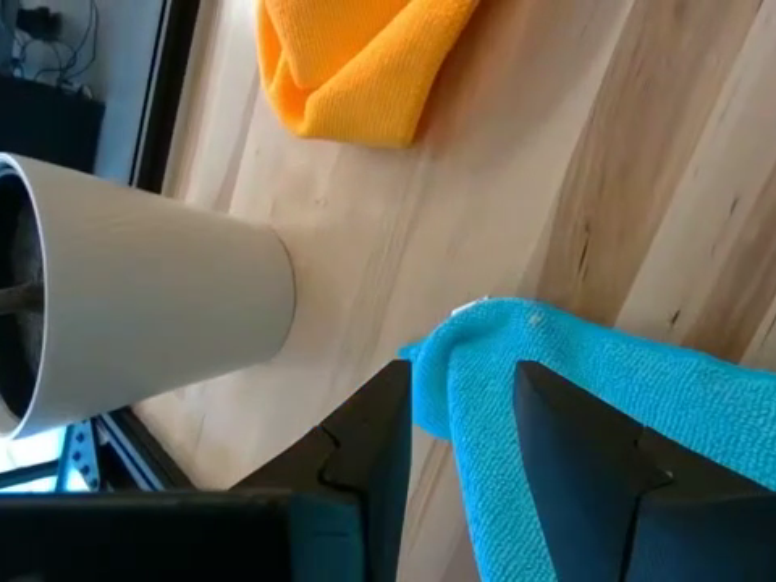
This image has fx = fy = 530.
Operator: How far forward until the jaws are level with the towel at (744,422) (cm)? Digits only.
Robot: 3.3
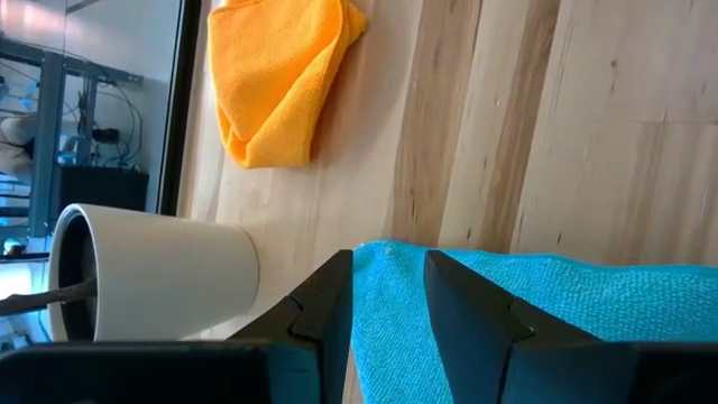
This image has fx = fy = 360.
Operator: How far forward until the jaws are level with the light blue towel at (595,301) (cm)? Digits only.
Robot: 2.8
